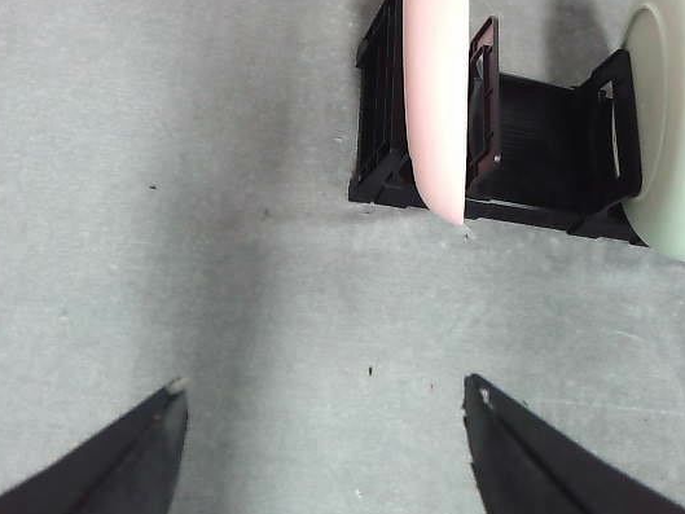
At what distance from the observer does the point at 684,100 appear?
1.004 ft

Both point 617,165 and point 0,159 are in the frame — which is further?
point 617,165

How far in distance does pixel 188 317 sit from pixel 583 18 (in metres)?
0.41

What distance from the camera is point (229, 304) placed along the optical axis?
36.1cm

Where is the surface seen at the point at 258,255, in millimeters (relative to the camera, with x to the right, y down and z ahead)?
(-54, -1, 374)

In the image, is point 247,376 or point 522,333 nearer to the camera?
point 247,376

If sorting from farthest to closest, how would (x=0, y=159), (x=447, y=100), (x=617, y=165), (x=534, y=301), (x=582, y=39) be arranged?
(x=582, y=39)
(x=534, y=301)
(x=617, y=165)
(x=0, y=159)
(x=447, y=100)

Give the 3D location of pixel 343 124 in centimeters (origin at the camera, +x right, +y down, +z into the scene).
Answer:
(0.1, -9.4, 41.6)

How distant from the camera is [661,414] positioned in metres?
0.42

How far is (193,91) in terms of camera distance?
39.0 cm

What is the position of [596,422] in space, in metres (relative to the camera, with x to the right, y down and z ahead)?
(0.172, 0.113, 0.407)

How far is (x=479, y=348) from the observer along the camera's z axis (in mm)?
400

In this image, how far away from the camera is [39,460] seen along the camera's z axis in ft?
1.02

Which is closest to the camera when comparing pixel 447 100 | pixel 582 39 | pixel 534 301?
pixel 447 100

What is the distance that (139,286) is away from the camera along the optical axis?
348 millimetres

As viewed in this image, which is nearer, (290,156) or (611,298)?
(290,156)

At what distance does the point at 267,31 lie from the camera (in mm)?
418

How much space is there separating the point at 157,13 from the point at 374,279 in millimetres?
233

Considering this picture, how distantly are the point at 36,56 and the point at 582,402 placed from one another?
0.42 m

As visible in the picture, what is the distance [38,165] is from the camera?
350 mm

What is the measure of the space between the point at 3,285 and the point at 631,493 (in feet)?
1.11

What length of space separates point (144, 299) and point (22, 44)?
7.11 inches

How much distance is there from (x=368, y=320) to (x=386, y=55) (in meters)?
0.17
